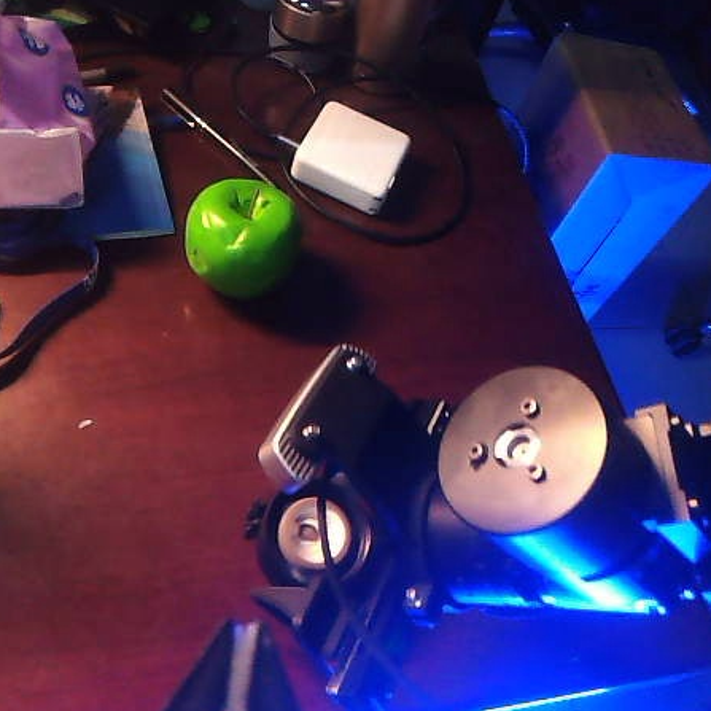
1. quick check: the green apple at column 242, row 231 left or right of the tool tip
left
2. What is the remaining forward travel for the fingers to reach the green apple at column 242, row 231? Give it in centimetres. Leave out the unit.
37.7
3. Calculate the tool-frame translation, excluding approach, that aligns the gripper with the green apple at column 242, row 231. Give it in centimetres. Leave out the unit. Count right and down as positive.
(-4.1, 8.3)
